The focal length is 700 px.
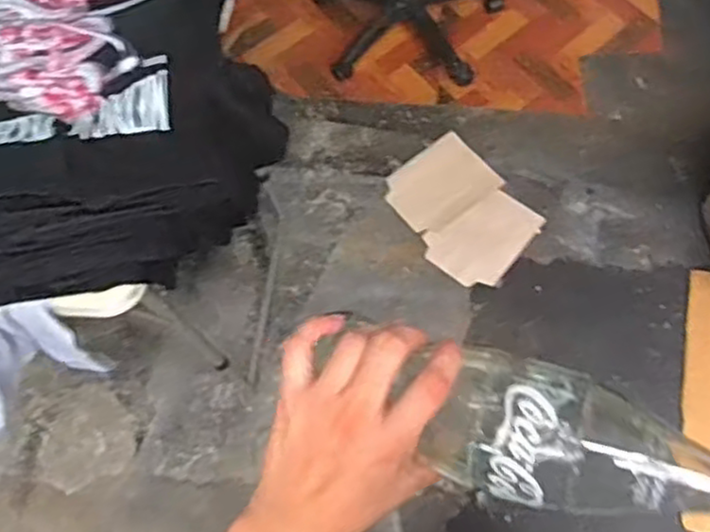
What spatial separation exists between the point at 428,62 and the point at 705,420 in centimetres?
128.3

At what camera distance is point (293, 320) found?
1792 mm

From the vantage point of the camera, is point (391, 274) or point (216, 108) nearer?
point (216, 108)

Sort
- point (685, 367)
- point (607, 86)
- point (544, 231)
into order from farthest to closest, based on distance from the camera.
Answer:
point (607, 86) > point (544, 231) > point (685, 367)

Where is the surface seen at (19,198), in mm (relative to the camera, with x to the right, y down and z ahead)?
(-373, -79, 854)

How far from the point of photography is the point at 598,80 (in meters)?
2.007

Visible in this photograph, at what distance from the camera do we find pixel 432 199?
6.073ft

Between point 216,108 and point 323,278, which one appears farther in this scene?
point 323,278

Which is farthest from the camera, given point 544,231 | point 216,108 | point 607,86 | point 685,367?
point 607,86

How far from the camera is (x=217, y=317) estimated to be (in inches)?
71.33

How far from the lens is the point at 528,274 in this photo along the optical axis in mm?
1750

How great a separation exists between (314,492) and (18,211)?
614 mm

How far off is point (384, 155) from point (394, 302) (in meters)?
0.439

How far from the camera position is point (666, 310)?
5.389ft

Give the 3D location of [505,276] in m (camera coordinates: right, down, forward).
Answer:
(0.387, 0.025, 1.760)

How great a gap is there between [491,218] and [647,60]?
2.303ft

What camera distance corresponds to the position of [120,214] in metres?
0.895

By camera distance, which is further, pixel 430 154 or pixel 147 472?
pixel 430 154

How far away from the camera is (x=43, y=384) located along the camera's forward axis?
179.8cm

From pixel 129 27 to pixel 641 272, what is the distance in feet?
4.129

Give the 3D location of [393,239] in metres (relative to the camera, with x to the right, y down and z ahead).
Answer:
(0.107, -0.073, 1.849)

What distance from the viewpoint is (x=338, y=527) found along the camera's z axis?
15.44 inches

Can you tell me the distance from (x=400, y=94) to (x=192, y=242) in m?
1.289
